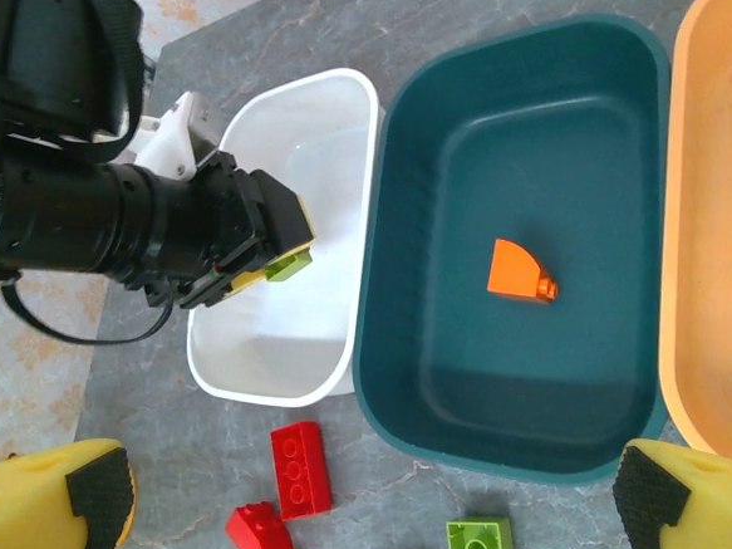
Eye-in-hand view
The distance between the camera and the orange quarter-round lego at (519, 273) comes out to 28.2 cm.
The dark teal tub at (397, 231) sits 32.6 cm from the camera.
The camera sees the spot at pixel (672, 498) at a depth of 7.7 cm.
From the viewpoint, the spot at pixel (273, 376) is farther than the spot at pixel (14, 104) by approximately 21.2 cm.
